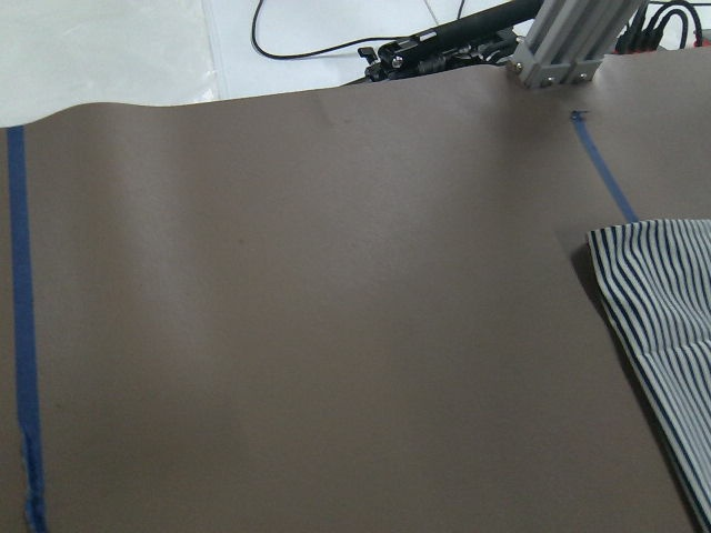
<question>Given 32 cm, is the spot at pixel 242,71 nearer the camera than that? Reply YES or NO.</question>
<answer>NO</answer>
<question>Which is the closer of the two, the spot at pixel 304,214 or the spot at pixel 601,50? Reply in plain English.</question>
<answer>the spot at pixel 304,214</answer>
<question>what is distance of the spot at pixel 292,100 to the camera
I need it in centimeters. Reply in plain English.</question>
<answer>That's 38 cm.</answer>
